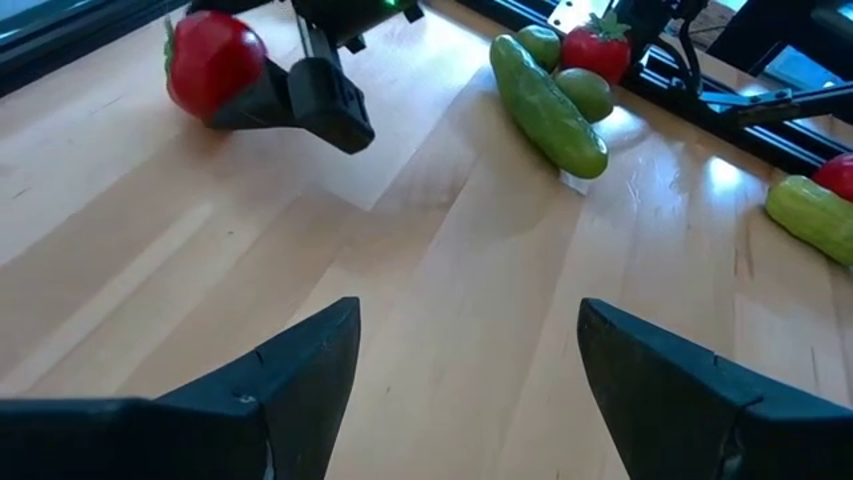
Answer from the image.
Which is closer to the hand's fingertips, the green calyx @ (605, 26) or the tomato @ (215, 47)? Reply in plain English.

Closest is the tomato.

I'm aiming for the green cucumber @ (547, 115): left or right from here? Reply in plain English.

Hmm, right.

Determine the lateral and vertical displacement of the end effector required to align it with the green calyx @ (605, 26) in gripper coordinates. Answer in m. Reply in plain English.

Shift 0.161 m right and 0.113 m up.

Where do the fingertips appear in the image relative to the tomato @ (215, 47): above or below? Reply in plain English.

In the image, the fingertips are below the tomato @ (215, 47).

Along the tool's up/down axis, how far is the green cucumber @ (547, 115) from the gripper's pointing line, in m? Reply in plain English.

0.034 m up.

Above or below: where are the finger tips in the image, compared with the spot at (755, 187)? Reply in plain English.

The finger tips appear below the spot at (755, 187) in the image.

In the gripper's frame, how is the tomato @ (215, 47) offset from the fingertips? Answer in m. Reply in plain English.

Move 0.140 m left, 0.079 m up and 0.185 m forward.

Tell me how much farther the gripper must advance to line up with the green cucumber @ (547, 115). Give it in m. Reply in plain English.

0.282 m ahead.

